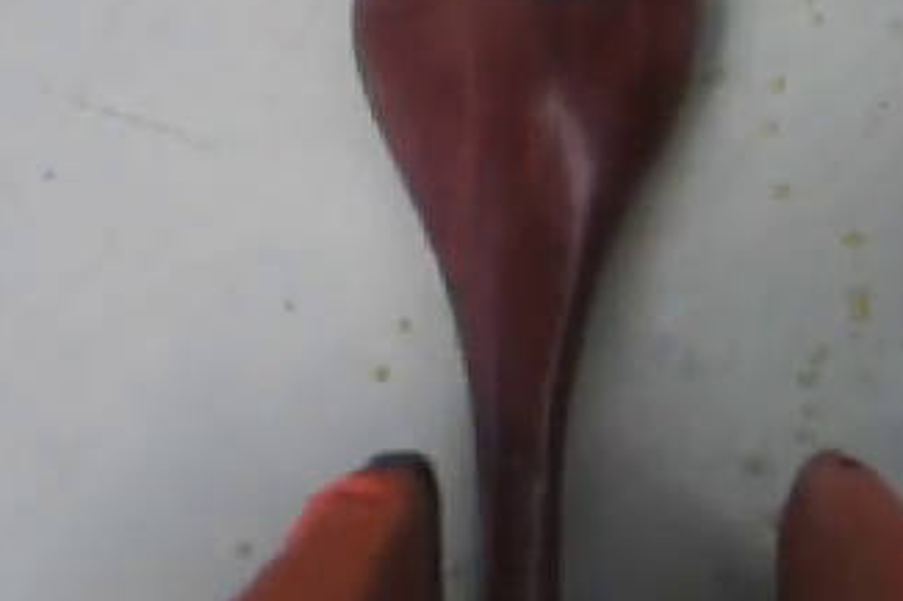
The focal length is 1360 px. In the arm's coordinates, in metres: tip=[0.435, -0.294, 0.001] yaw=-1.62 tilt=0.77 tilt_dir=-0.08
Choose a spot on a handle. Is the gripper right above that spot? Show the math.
Handle: pixel (522, 499)
Going straight down, the gripper lands at: (620, 573)
Gap right in the image ≈ -0.010 m
Gap up in the image ≈ 0.006 m
Image right, in the arm's axes = (cos(yaw), sin(yaw)) = (cos(-1.62), sin(-1.62)) = (-0.049, -0.999)
Image up, in the arm's axes = (-sin(yaw), cos(yaw)) = (0.999, -0.049)
Move = gap right * image right + gap up * image up = -0.010 * (-0.049, -0.999) + 0.006 * (0.999, -0.049) = (0.006, 0.010) m
New position = tip + move = (0.435, -0.294) + (0.006, 0.010) = (0.441, -0.284) m
Distance to move = sqrt(0.006^2 + 0.010^2) = 0.012 m
Lined up (within 0.02 m)? 0.012 < 0.02, so yes
